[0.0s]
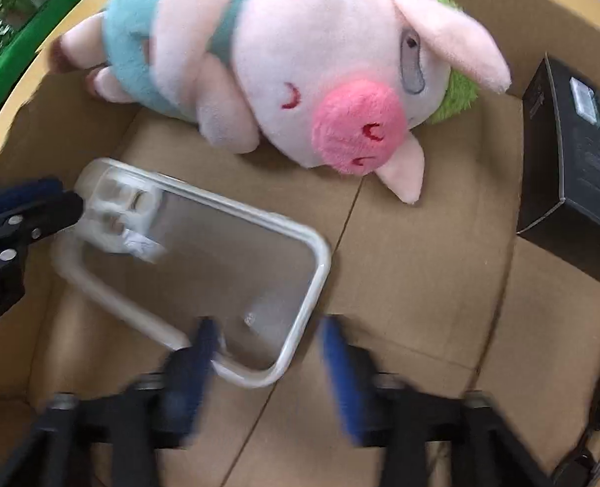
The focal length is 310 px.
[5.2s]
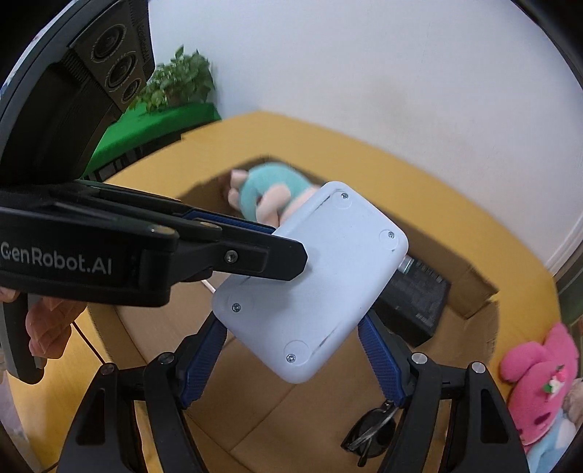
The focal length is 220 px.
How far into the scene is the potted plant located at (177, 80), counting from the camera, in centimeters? 68.8 centimetres.
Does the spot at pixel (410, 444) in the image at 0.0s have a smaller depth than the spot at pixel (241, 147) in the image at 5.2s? Yep.
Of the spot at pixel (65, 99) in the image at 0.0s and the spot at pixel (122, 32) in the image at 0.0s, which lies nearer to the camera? The spot at pixel (122, 32) in the image at 0.0s.
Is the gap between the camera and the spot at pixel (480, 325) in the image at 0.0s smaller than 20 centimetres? Yep.
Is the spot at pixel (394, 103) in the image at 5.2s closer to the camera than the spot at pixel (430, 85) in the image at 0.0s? Nope.
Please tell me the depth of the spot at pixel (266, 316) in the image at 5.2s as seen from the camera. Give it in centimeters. 10.3 centimetres.
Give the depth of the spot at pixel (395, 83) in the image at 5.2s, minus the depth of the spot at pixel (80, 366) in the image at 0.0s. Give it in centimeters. 28.4 centimetres.
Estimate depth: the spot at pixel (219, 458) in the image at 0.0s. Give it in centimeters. 11.8 centimetres.
